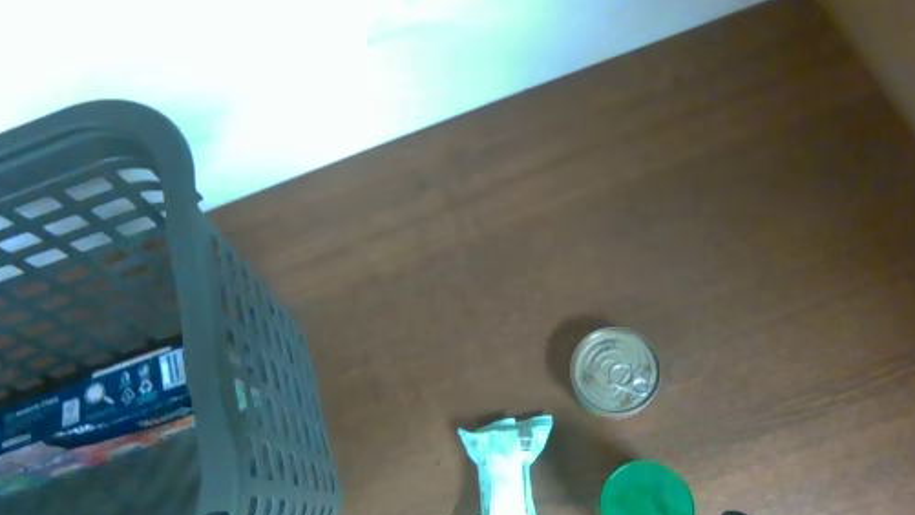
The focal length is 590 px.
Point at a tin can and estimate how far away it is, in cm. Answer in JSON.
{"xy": [616, 362], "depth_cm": 50.4}
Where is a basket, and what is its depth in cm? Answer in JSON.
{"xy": [72, 265], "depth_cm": 44.4}
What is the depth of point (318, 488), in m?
0.447
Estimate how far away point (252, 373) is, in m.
0.378
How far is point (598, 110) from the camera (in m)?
0.626
